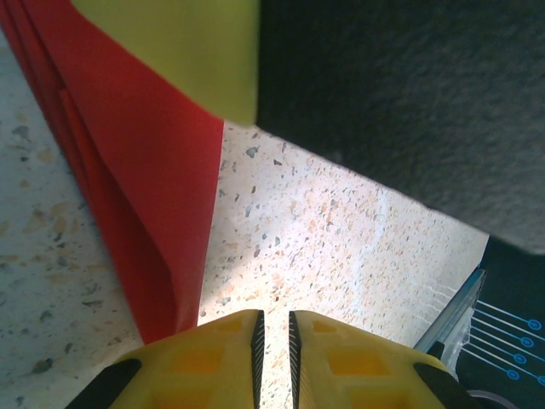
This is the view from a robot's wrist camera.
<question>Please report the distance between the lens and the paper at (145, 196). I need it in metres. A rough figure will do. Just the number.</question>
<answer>0.07</answer>
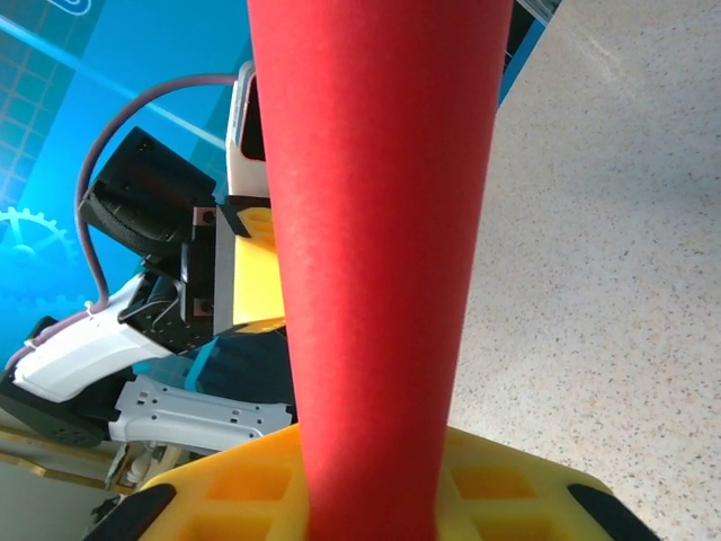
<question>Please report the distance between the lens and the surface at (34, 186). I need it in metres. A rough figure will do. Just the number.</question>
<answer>0.65</answer>
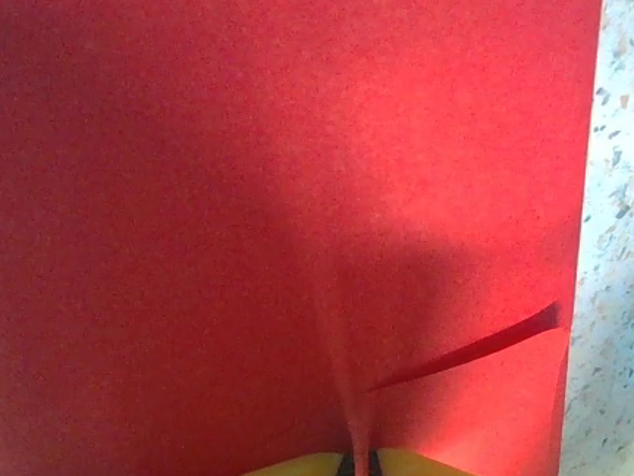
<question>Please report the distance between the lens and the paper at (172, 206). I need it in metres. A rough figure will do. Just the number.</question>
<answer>0.06</answer>
